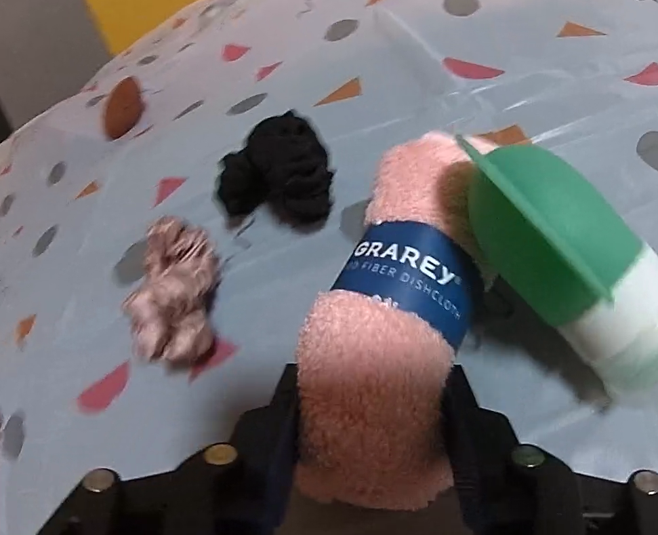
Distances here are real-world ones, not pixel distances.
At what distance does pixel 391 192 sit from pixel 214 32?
457 millimetres

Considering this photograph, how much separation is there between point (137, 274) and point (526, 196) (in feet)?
0.659

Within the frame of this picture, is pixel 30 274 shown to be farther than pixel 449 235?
Yes

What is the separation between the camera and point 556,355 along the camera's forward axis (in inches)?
4.69

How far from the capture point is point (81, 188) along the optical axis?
12.68 inches

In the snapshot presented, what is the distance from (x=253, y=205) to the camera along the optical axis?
0.206 metres

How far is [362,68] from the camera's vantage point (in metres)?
0.258

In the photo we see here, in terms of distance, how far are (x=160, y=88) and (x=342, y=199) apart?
0.361 meters

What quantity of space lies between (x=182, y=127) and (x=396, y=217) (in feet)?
0.834

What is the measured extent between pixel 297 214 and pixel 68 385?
0.156 metres

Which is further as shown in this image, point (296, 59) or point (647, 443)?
point (296, 59)

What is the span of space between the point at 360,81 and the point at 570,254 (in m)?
0.206

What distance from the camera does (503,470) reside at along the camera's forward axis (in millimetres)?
71

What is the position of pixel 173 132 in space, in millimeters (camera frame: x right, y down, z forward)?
(-129, -109, 313)

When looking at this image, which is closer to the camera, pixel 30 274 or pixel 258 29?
pixel 30 274

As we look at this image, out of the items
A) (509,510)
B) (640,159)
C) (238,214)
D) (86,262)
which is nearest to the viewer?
(509,510)

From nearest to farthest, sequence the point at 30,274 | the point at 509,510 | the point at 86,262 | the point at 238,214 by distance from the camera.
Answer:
the point at 509,510
the point at 238,214
the point at 86,262
the point at 30,274

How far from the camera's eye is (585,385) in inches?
4.32

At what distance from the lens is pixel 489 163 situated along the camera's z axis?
97 mm

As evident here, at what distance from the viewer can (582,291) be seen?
0.085 m

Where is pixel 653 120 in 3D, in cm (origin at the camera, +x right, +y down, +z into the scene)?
(16.1, -7.5, 15.2)

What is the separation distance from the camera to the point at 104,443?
161mm

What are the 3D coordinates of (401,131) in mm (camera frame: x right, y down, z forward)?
(37, -70, 205)
